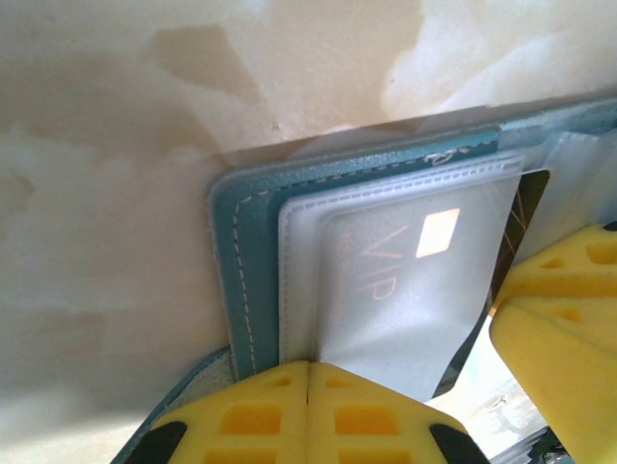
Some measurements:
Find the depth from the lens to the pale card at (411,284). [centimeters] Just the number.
8.6
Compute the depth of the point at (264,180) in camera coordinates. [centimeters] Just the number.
6.0
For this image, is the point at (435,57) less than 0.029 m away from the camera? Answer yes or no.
No
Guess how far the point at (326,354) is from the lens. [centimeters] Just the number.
8.8
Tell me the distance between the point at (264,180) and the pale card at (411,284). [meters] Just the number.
0.043
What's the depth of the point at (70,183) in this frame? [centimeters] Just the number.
5.1
